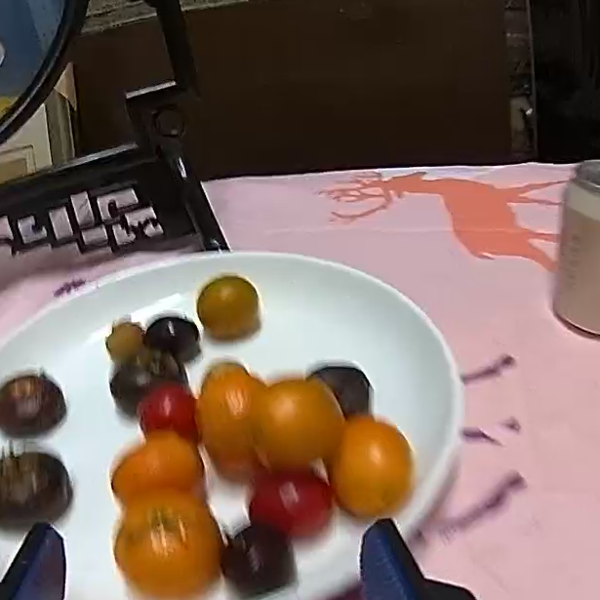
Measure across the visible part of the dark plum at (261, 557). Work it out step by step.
Actual size ≈ 2.6 cm
Edge pixels: (223, 569), (293, 548)
Size in the image = √((293 - 223)² + (569 - 548)²) = 73 px
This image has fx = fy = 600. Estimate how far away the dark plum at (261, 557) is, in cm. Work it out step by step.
Distance from the camera = focal length × actual size / size in the image = 600 × 2.6 / 73 = 21.4 cm
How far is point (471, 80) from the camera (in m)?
0.89
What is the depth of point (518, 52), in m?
0.83
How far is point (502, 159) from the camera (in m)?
0.95
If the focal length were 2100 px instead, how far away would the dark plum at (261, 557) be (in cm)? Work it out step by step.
Distance from the camera = focal length × actual size / size in the image = 2100 × 2.6 / 73 = 74.8 cm
